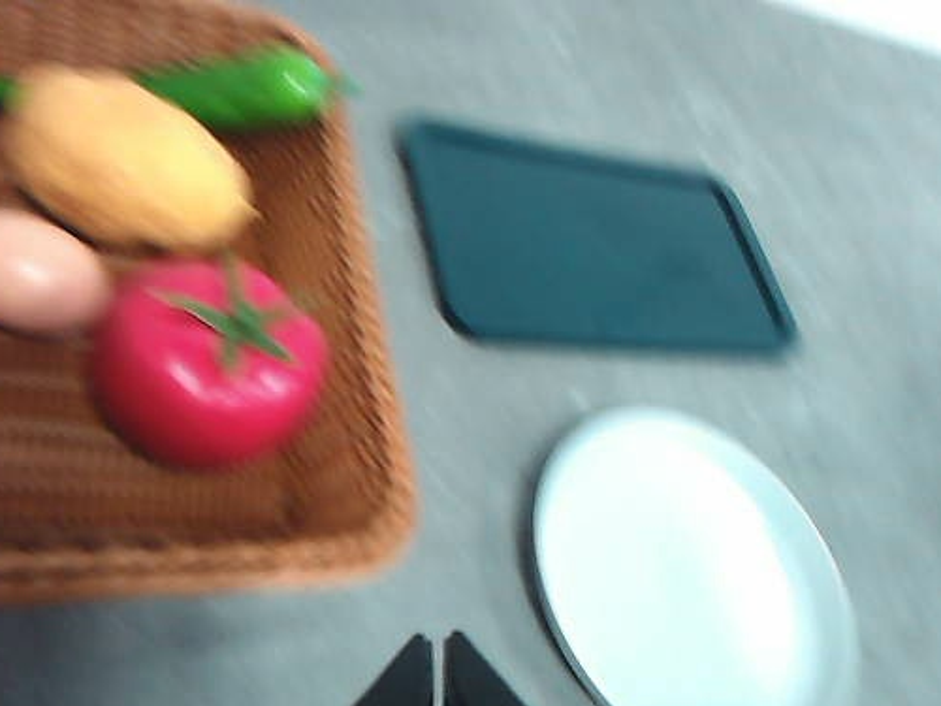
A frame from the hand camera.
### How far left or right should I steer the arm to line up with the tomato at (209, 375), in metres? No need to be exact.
0.08 metres left.

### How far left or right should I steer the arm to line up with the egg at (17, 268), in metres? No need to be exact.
0.16 metres left.

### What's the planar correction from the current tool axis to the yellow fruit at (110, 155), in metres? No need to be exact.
0.13 metres left; 0.06 metres up.

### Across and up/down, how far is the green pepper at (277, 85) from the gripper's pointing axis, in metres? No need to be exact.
0.07 metres left; 0.09 metres up.

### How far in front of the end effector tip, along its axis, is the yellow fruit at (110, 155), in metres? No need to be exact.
0.25 metres.

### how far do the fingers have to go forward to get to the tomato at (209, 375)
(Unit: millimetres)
178 millimetres.

